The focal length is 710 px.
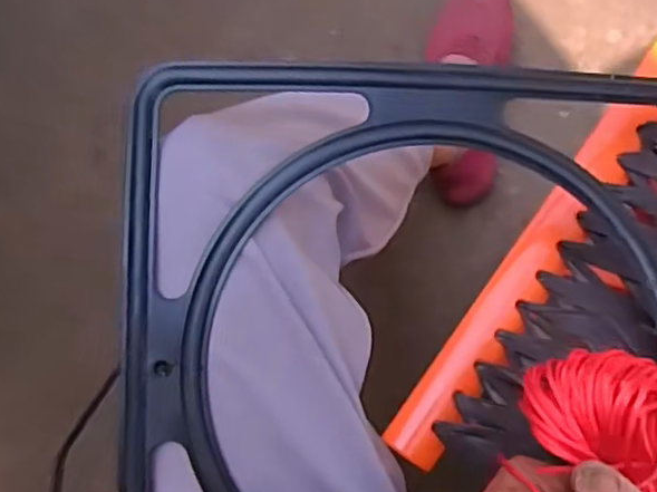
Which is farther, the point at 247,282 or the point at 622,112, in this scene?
the point at 622,112

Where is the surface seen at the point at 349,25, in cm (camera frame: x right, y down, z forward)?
(2.7, -25.7, 85.5)

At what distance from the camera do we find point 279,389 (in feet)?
1.232

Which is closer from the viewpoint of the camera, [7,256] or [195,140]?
[195,140]

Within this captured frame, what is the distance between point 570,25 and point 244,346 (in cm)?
62.8

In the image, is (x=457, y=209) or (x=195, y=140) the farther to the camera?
(x=457, y=209)

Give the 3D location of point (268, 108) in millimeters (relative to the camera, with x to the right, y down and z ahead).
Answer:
(-35, -82, 436)

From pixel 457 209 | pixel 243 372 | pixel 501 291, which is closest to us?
pixel 243 372

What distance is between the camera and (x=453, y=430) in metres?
0.415

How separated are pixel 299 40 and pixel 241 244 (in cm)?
52.8

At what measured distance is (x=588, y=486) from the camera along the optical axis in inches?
10.87

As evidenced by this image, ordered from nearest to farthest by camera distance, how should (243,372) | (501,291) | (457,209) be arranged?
(243,372) < (501,291) < (457,209)

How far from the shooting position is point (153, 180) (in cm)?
38.2

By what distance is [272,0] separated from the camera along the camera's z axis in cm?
85.5

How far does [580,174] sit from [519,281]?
7.6cm

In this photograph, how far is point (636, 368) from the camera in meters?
0.299

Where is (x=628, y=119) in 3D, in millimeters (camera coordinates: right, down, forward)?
(191, -79, 447)

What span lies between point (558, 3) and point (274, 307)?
618 mm

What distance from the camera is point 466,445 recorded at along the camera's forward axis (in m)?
0.414

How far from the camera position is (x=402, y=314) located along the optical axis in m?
0.780

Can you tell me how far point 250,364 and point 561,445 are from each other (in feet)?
0.532

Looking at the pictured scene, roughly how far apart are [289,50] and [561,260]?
1.674 feet

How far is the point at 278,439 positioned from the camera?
1.222ft
